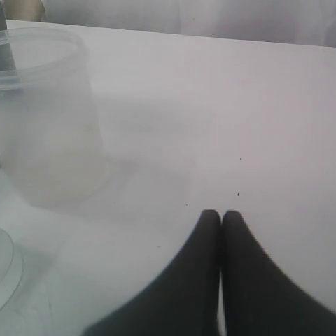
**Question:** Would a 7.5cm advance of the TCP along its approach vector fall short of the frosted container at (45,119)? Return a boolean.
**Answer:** True

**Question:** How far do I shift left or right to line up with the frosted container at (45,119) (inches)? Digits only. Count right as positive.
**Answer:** -5.1

